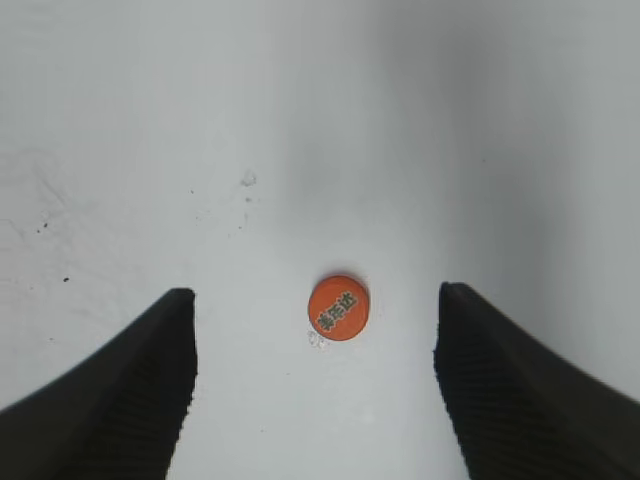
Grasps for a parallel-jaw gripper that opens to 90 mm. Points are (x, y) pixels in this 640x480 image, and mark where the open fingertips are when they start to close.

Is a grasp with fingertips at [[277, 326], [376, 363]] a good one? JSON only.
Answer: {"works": false, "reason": "slips"}

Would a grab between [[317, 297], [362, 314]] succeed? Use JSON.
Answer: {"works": false, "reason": "too_narrow"}

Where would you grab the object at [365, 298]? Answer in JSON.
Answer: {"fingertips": [[290, 288], [390, 324]]}

